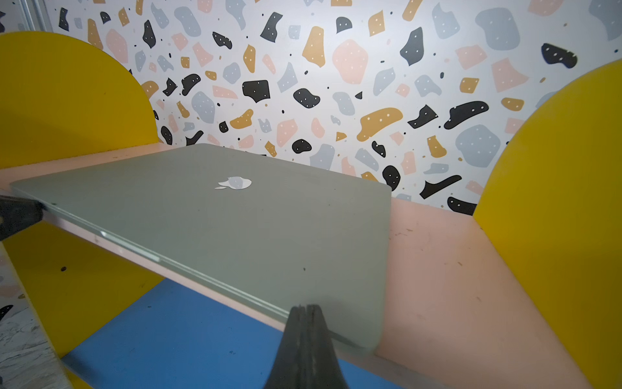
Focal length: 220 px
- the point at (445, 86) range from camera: 0.296 m.
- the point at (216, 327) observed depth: 0.381 m.
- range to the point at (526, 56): 0.259 m.
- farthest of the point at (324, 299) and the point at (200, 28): The point at (200, 28).
